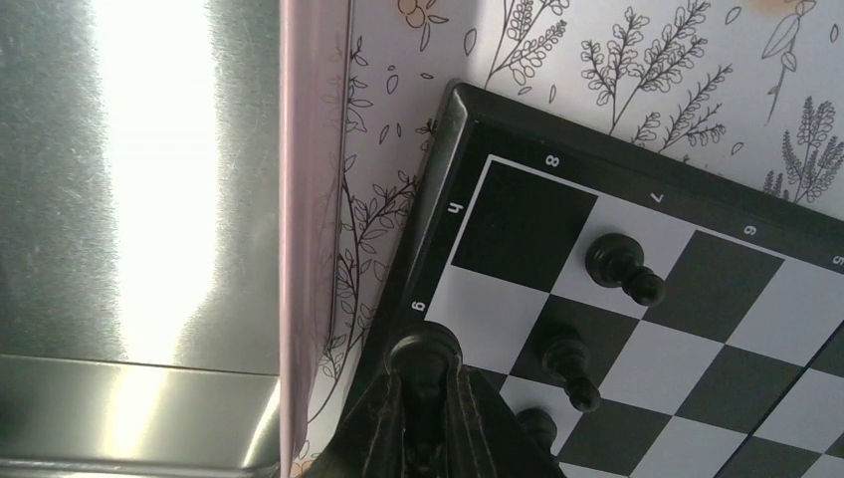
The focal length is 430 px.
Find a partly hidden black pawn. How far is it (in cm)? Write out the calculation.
Pixel: (616, 269)
Opposite edges: (589, 249), (664, 285)
Apparent size = √((664 - 589)² + (285 - 249)²) = 83 px
True size ≈ 2.2 cm
Distance from the camera = focal length × true size / apparent size = 430 × 2.2 / 83 = 11.4 cm
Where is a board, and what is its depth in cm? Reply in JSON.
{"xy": [716, 368], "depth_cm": 14.1}
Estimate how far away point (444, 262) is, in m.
0.121
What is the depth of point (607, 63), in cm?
11.7
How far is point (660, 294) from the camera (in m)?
0.101
